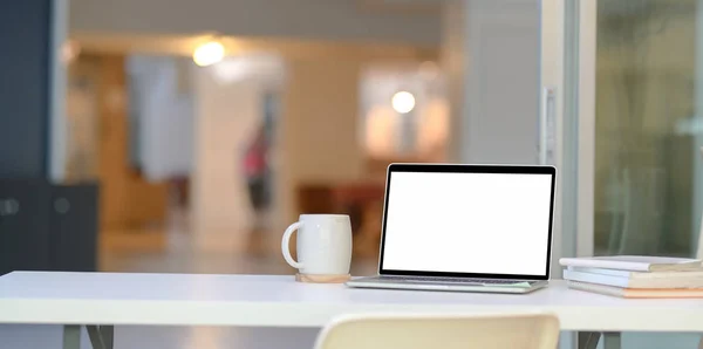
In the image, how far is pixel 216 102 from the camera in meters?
17.0

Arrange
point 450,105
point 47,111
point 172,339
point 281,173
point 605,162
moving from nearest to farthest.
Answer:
point 605,162, point 172,339, point 47,111, point 450,105, point 281,173

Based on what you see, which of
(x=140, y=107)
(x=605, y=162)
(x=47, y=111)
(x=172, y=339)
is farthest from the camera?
(x=140, y=107)

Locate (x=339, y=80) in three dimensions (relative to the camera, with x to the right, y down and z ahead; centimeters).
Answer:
(-18, -141, 1513)

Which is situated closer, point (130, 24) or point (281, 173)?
point (130, 24)

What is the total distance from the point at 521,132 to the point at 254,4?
139 inches

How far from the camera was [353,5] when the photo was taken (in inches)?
404

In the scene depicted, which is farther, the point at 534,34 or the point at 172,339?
the point at 534,34

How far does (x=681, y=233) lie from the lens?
3.99 meters

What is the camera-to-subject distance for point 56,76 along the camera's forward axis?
673 centimetres

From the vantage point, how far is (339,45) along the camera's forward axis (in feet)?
38.6

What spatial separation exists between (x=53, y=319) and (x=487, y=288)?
84 centimetres

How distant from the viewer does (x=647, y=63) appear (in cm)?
397

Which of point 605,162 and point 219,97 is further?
point 219,97

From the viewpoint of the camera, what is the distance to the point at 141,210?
17.4 metres

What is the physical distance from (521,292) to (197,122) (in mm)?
15395

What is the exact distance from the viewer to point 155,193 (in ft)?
57.9

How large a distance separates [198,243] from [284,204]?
2533mm

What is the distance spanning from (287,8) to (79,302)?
856 cm

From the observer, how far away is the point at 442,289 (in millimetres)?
2047

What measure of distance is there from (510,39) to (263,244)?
578 cm

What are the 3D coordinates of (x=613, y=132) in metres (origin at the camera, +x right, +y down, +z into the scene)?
(1.02, -0.16, 3.95)

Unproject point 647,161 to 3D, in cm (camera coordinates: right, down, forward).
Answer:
(116, -5, 397)
